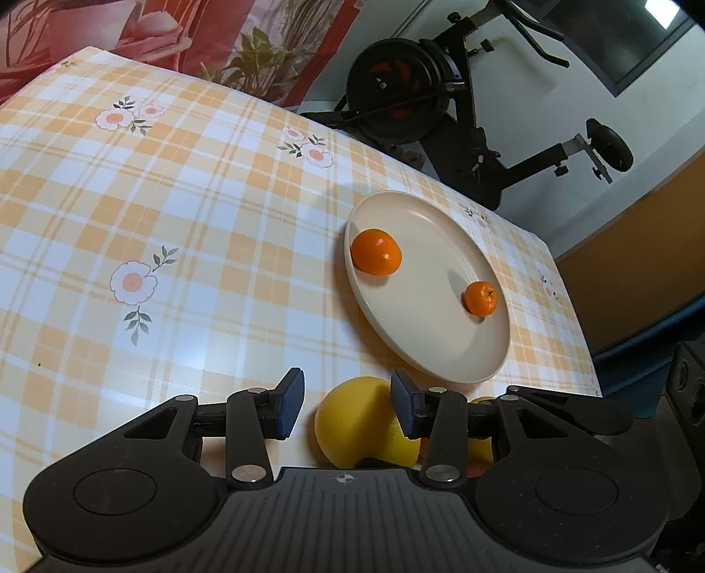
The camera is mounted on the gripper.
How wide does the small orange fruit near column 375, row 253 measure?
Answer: 4.1 cm
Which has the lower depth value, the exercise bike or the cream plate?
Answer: the cream plate
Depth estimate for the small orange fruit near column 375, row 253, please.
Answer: 24.7 cm
